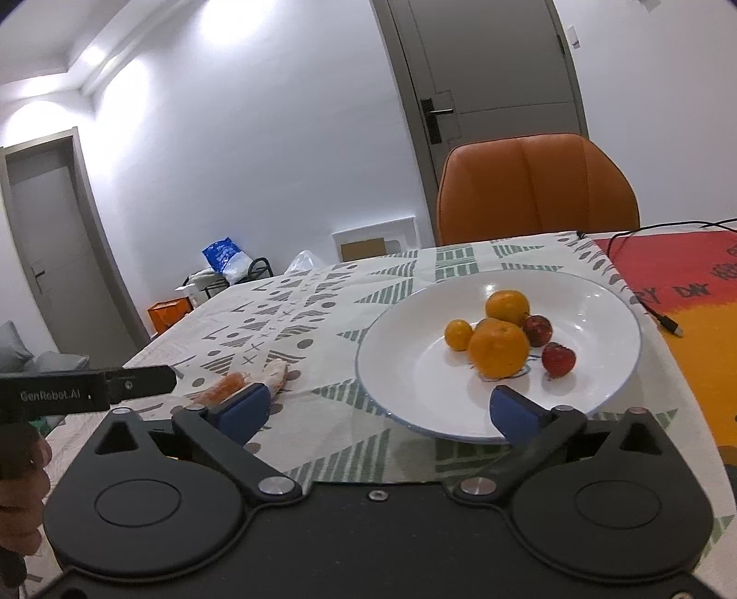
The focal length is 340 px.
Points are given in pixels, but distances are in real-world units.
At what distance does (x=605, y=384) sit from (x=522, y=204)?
0.642 metres

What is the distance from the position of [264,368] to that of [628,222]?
2.484 feet

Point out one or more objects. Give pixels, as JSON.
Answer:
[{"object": "white plate", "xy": [599, 390]}, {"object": "black cable", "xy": [669, 324]}]

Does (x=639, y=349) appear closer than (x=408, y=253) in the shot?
Yes

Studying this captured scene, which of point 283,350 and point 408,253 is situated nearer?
point 283,350

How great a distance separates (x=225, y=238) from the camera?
201.5cm

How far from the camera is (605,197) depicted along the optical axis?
621 millimetres

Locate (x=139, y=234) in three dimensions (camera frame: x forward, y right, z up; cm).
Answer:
(217.5, -186.0, 54.6)

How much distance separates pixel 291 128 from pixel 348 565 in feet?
6.335

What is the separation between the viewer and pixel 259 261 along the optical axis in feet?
6.518

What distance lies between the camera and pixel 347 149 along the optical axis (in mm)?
1641

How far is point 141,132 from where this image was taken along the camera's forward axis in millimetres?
1786

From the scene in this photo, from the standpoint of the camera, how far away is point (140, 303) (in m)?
2.381

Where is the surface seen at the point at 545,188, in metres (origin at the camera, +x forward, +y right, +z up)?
(0.697, 0.385, 0.267)

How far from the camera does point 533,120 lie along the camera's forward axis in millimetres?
1361

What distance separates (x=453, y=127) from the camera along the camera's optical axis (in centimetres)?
147.7

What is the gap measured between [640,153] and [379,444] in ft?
4.328

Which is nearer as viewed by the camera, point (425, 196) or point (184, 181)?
point (425, 196)
